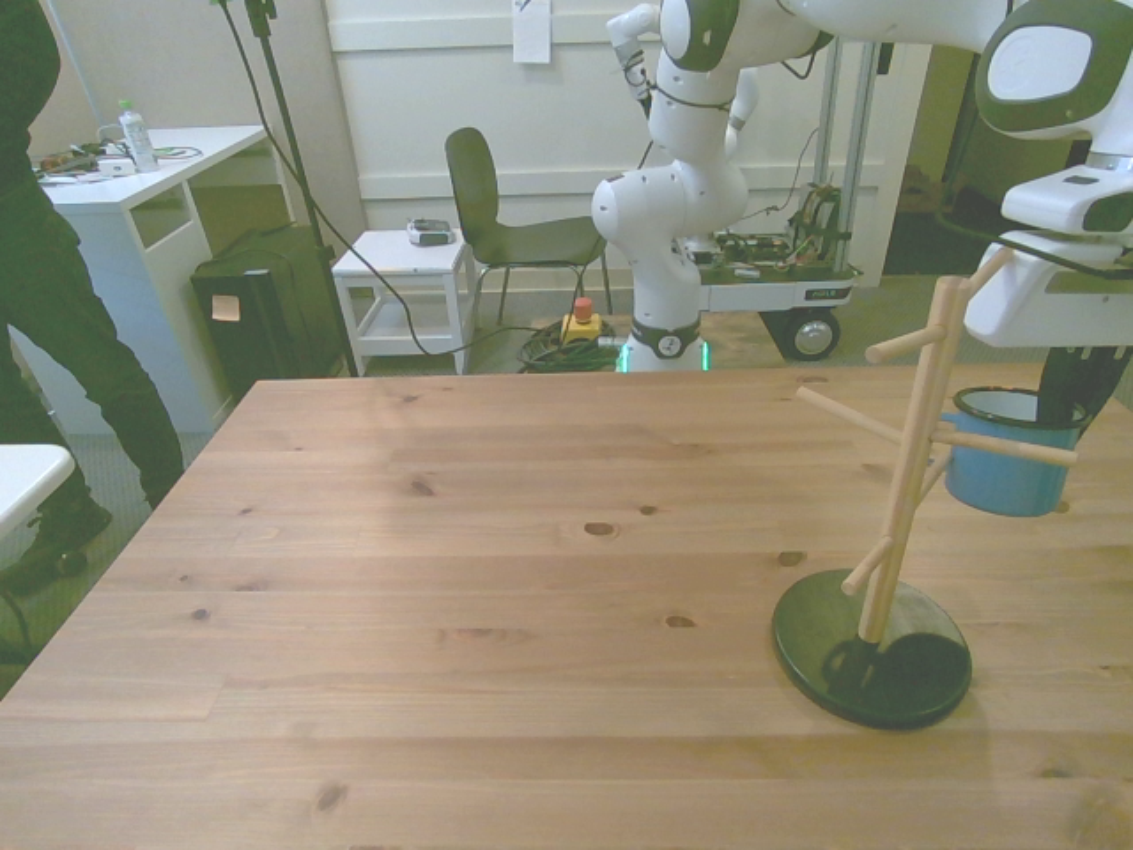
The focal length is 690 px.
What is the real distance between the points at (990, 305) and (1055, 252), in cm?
4.8
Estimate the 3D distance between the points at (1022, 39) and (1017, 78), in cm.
2.4
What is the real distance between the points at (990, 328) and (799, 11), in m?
0.38
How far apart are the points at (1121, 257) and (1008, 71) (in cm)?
15.0
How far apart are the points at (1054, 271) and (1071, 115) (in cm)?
10.3
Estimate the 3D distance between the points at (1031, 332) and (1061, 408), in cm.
8.5
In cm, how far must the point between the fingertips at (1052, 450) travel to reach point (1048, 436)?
1.9
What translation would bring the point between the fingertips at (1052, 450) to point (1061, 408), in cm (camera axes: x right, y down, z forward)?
-1.4, -3.3, -2.9
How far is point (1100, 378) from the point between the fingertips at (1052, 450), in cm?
6.8
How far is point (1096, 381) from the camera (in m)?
0.51
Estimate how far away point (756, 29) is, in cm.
74.6
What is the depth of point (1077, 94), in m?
0.45
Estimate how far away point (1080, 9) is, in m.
0.44
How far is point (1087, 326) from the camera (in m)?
0.48
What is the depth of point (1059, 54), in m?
0.45
